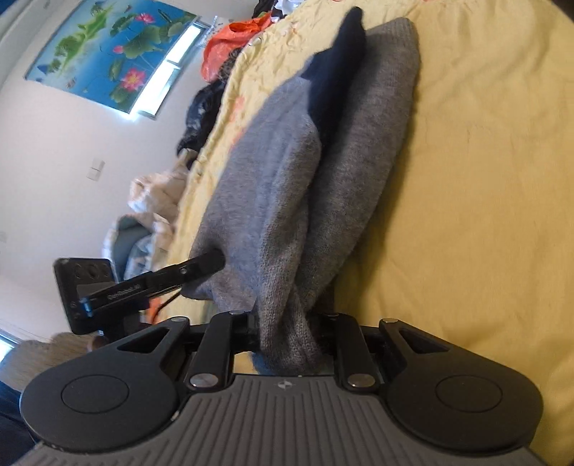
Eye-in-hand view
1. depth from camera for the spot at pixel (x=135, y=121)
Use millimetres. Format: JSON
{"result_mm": 1807}
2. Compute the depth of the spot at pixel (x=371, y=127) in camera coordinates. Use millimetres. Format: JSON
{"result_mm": 129}
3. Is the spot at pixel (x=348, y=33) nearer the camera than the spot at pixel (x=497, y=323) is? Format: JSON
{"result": false}
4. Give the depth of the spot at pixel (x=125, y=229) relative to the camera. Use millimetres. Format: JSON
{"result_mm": 772}
